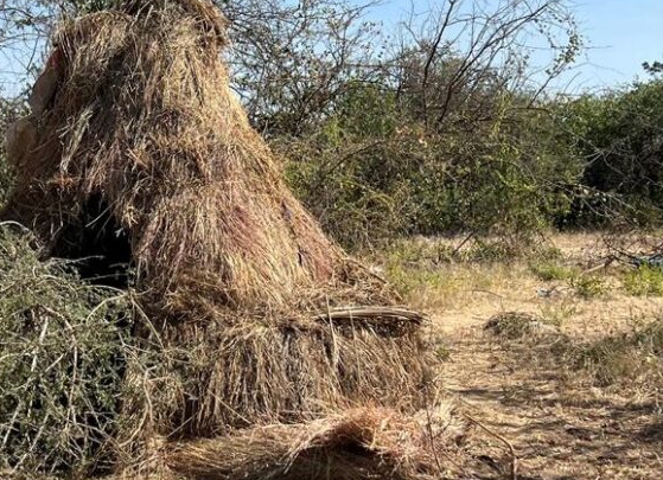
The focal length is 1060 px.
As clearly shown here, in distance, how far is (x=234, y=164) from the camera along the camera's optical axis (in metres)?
6.10

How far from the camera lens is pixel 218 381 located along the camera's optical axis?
5.29 m

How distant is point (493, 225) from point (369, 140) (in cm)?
220

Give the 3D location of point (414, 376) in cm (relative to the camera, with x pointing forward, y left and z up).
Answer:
(590, -45, -75)

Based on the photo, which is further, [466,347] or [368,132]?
[368,132]

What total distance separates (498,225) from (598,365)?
22.5 feet

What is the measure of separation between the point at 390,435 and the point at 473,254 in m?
9.34

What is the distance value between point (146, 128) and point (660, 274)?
695cm

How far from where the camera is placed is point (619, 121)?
19.7 meters

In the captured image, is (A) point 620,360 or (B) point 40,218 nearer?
(B) point 40,218

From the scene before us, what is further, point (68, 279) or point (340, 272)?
point (340, 272)

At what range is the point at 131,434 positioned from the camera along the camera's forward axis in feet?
16.4

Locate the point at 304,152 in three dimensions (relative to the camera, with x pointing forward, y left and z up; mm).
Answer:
(12488, 325, 1033)

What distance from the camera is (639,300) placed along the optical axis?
10.6 meters

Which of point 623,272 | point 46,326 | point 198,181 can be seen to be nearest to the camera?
point 46,326

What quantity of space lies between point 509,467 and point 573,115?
14205mm

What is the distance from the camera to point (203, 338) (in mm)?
5364

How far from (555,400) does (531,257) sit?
6.94 meters

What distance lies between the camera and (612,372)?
7.36 m

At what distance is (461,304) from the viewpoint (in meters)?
10.6

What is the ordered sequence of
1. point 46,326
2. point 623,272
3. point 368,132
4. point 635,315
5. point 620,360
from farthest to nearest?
1. point 368,132
2. point 623,272
3. point 635,315
4. point 620,360
5. point 46,326

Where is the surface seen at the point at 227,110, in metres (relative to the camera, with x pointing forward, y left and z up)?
(6.33, 0.63, 0.78)

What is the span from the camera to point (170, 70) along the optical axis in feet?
20.2
